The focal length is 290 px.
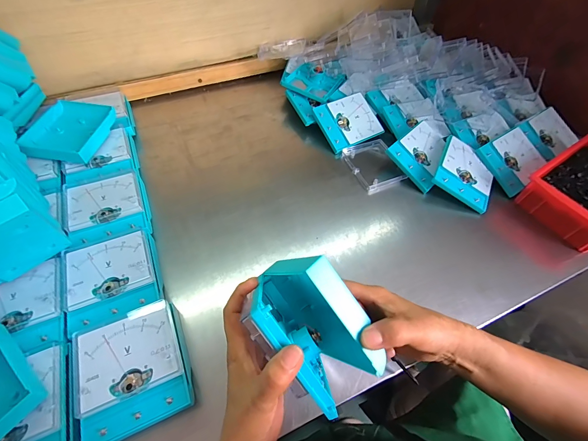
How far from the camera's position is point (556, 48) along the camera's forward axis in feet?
1.871

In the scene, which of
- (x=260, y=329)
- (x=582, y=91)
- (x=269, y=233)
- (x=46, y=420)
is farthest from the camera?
(x=582, y=91)

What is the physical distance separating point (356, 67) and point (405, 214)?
36.2 cm

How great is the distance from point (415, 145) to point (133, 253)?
1.546 ft

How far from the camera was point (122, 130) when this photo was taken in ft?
1.657

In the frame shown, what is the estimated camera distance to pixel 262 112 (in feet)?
1.978

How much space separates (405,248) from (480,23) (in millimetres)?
597

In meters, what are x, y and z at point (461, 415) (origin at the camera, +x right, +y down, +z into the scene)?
(0.293, 0.342, 0.515)

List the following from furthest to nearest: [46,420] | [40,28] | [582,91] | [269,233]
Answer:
[582,91] > [40,28] > [269,233] > [46,420]

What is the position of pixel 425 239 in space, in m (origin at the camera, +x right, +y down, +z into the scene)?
(0.202, 0.030, 0.452)

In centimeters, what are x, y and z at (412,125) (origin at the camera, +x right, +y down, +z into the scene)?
(22.4, -18.1, 55.6)

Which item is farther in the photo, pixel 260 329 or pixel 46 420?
pixel 46 420

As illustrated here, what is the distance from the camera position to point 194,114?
1.947ft

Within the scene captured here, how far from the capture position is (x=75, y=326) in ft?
1.074

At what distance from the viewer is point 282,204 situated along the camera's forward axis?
47.2cm

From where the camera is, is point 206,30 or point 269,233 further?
point 206,30

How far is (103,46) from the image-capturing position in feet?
1.781

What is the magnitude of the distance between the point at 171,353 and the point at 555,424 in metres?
0.379

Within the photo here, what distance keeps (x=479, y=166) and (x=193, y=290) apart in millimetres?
495

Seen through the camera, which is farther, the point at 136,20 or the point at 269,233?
the point at 136,20

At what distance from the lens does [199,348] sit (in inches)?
14.12

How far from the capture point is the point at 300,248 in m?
0.429

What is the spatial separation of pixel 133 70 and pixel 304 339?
604 mm
